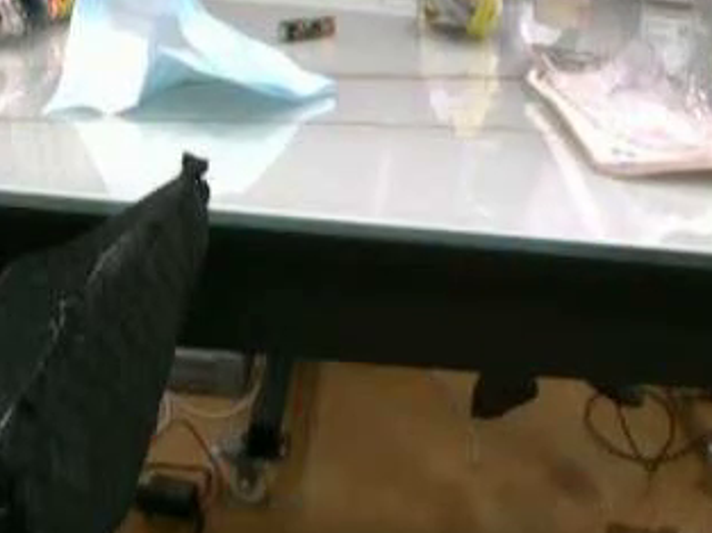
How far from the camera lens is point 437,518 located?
4.604 ft

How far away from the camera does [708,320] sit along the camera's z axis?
0.25m

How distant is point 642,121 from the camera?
0.33 metres

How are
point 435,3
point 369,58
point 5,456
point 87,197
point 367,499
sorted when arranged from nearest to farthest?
point 5,456 → point 87,197 → point 369,58 → point 435,3 → point 367,499

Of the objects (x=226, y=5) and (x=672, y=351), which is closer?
(x=672, y=351)

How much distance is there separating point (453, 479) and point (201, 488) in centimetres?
48.4

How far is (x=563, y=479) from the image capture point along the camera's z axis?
1496 mm

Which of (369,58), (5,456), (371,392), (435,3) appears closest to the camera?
(5,456)

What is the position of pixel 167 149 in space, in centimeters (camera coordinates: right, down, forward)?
(-7.3, -3.5, 29.6)

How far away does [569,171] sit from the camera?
299mm

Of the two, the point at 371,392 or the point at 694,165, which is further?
the point at 371,392

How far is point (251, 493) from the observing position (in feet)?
4.61

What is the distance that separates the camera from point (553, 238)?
0.25 metres

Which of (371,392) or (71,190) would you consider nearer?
(71,190)

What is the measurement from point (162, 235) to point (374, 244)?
5.89 inches

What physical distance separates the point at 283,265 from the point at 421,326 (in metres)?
0.05

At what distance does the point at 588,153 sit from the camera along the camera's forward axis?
1.041 ft

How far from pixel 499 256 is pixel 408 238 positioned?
3.1 centimetres

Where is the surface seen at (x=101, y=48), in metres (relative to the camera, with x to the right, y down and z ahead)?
(-0.117, -0.076, 0.352)

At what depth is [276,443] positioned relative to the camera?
1349 mm

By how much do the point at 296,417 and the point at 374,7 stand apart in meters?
1.12

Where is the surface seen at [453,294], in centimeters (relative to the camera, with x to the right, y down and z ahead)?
(3.5, 0.7, 25.8)
